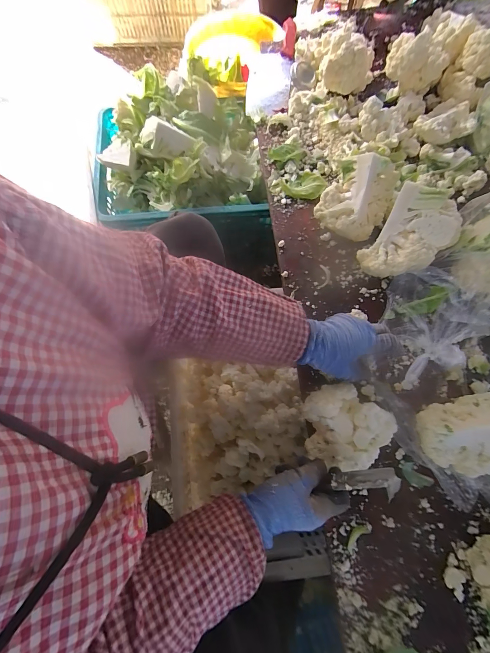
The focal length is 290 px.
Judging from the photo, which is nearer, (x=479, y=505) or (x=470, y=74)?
(x=479, y=505)

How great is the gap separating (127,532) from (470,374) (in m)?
0.498

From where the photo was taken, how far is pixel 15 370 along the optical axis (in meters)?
0.141

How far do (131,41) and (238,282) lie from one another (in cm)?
132.5

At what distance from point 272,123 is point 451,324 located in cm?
51.3

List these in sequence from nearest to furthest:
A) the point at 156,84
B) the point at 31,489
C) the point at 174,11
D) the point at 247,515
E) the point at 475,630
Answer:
the point at 31,489 < the point at 247,515 < the point at 475,630 < the point at 156,84 < the point at 174,11

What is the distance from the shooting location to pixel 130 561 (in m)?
0.177

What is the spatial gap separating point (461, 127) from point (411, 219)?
28.9 centimetres

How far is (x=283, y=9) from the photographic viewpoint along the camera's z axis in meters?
0.794

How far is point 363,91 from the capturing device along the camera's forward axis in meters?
0.599

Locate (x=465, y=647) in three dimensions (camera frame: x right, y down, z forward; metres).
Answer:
(0.283, 0.412, 0.367)

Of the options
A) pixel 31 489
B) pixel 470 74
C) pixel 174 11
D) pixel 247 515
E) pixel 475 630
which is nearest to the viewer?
pixel 31 489

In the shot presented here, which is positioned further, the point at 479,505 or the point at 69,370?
the point at 479,505

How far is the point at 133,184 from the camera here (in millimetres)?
670

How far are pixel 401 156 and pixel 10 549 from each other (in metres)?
0.726

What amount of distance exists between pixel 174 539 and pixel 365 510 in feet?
0.876

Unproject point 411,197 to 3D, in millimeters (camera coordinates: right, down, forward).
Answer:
(243, -188, 416)

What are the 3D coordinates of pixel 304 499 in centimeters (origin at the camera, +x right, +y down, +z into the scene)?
(6.8, 19.8, 32.7)

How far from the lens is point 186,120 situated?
64.6 centimetres

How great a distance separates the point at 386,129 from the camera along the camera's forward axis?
1.767 feet

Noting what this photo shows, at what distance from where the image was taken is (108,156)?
633 millimetres

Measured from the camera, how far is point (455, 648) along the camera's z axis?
14.45 inches
